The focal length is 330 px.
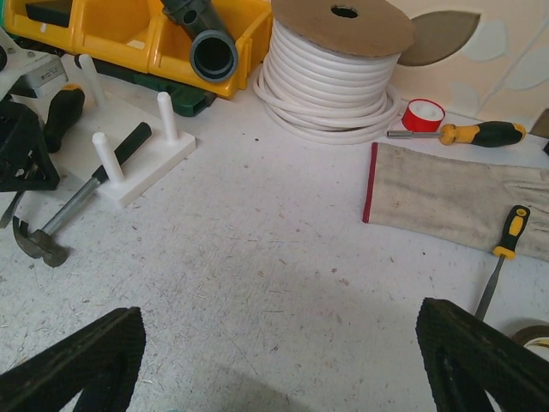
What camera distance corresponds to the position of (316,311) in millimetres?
285

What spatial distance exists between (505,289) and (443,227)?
0.08 m

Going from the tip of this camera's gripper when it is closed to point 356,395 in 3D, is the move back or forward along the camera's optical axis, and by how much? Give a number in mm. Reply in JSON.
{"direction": "forward", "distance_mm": 151}

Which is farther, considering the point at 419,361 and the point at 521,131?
the point at 521,131

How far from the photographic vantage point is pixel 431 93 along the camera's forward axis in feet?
1.65

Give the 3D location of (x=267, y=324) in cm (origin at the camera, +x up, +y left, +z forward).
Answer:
(-9.9, 0.4, 27.4)

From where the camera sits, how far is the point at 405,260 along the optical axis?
1.060 feet

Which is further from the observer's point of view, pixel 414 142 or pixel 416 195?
pixel 414 142

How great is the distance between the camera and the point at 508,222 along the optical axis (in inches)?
12.59

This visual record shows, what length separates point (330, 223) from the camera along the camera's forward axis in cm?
34.3

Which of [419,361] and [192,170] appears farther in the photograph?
[192,170]

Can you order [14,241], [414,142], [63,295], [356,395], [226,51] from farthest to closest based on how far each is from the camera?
[414,142] → [226,51] → [14,241] → [63,295] → [356,395]

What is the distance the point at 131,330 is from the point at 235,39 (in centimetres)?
52.3

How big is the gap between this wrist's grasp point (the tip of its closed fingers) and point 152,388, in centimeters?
19.5

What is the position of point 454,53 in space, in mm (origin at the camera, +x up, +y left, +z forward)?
(209, -252, 456)

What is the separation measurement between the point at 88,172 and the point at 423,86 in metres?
0.47

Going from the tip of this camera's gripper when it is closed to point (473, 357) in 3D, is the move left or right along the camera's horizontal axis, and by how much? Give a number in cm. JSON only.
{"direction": "right", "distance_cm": 4.1}

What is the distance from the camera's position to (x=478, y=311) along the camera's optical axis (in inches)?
11.24

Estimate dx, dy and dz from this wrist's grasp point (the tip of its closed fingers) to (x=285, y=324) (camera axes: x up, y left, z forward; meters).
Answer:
(-0.066, -0.010, 0.180)

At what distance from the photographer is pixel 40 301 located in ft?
0.89

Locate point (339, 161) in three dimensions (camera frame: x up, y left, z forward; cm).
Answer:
(5.1, -8.1, 40.0)

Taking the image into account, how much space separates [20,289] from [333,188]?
1.014ft

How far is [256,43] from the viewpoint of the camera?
454 mm

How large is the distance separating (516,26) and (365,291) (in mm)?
391

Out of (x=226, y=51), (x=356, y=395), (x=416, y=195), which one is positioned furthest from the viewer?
(x=226, y=51)

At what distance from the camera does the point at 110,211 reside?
331mm

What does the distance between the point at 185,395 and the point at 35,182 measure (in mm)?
243
